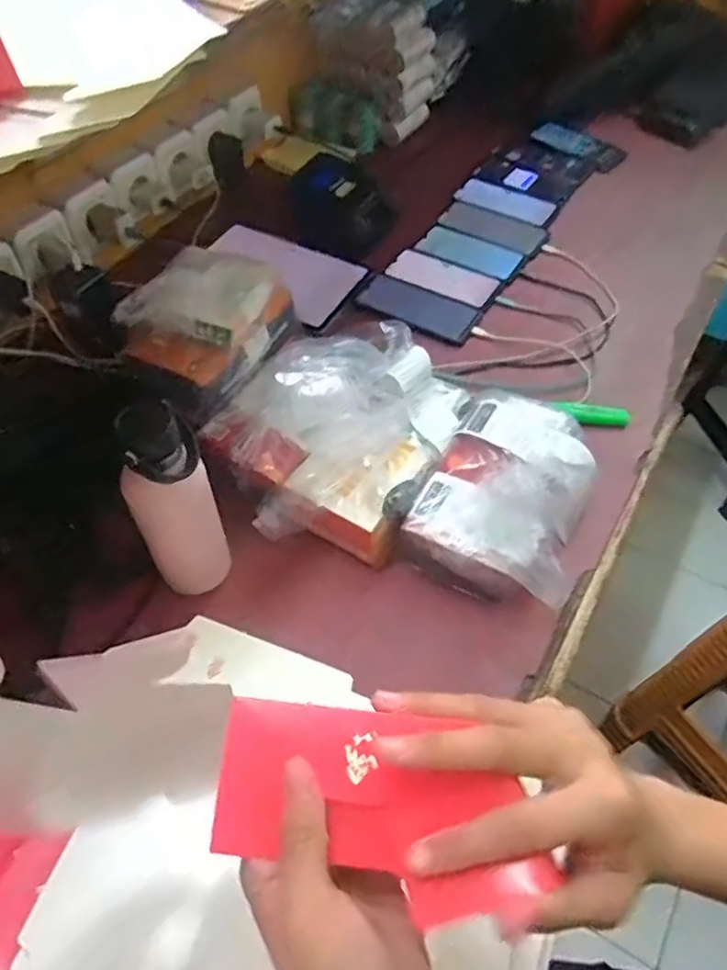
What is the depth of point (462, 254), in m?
1.029
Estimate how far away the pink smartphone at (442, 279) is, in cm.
99.7
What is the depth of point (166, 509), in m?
0.578
